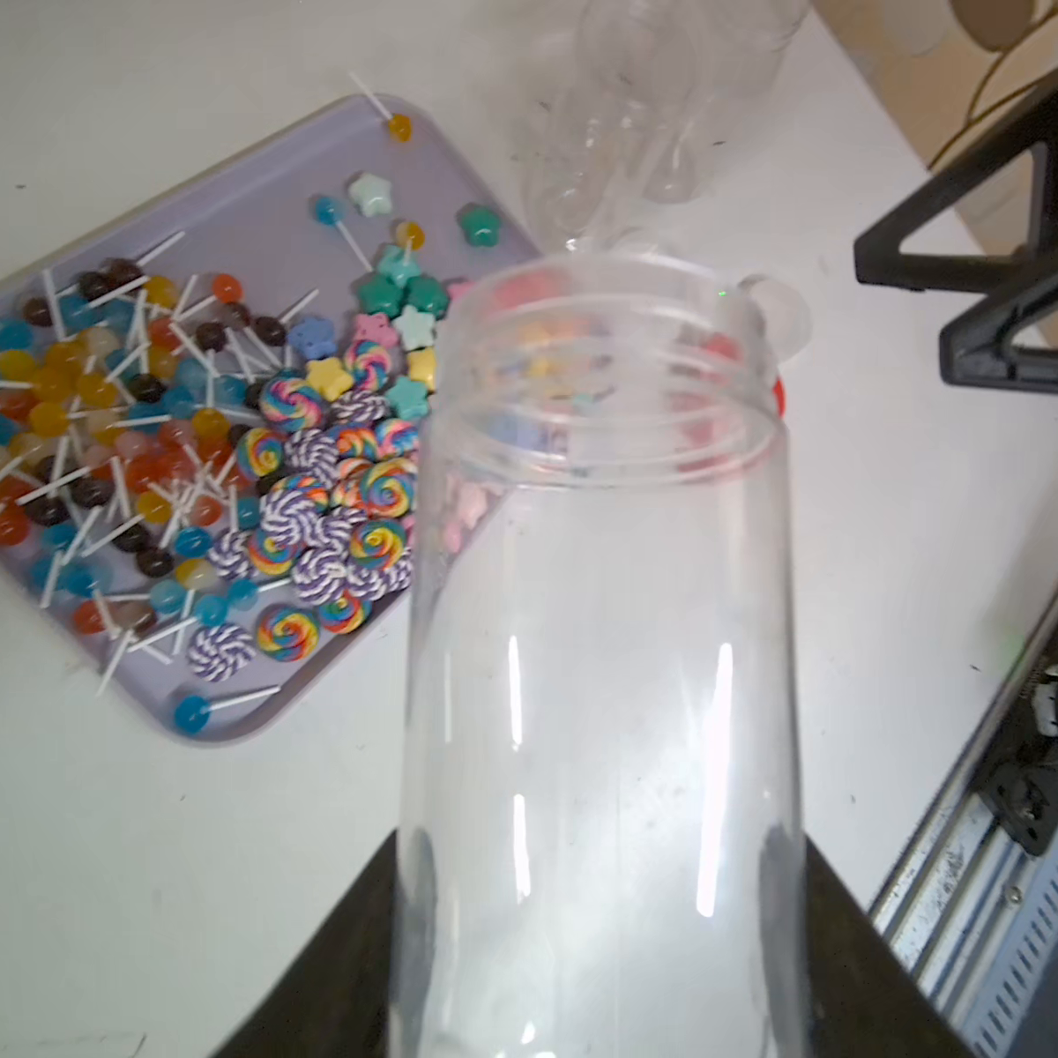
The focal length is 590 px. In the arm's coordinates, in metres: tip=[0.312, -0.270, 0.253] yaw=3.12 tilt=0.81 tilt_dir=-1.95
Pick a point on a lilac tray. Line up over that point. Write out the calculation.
Lilac tray: pixel (257, 236)
Spot straight below the gripper: (444, 755)
Gap right in the picture ≈ -0.118 m
Gap up in the picture ≈ 0.255 m
Picture right, in the arm's axes = (cos(yaw), sin(yaw)) = (cos(3.12), sin(3.12)) = (-1.000, 0.022)
Picture up, in the arm's axes = (-sin(yaw), cos(yaw)) = (-0.022, -1.000)
Move = gap right · picture right + gap up · picture up = -0.118 · (-1.000, 0.022) + 0.255 · (-0.022, -1.000) = (0.112, -0.258) m
Target = tip + move = (0.312, -0.270) + (0.112, -0.258) = (0.424, -0.528) m
Length of the move = √(0.112² + (-0.258)²) = 0.281 m
Lined up already (within 0.02 m)? 0.281 ≥ 0.02, so no
